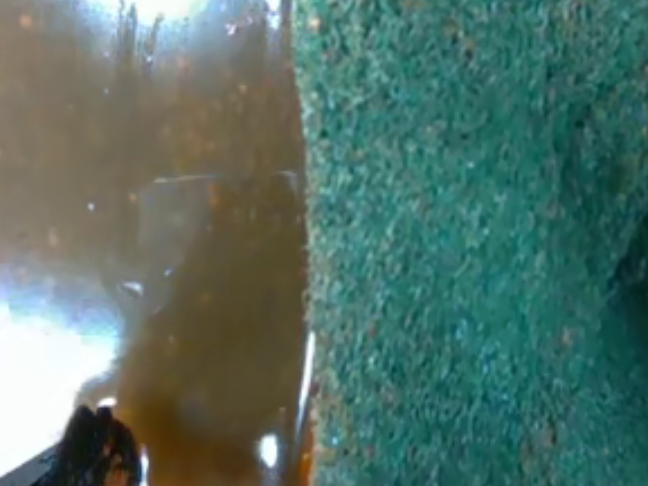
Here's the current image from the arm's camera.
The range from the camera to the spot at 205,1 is 3.4 in.
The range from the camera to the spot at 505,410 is 3.3 in.
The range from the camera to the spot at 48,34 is 3.6 in.
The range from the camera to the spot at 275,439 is 4.1 in.
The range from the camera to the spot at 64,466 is 3.4 in.
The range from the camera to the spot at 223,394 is 4.1 in.
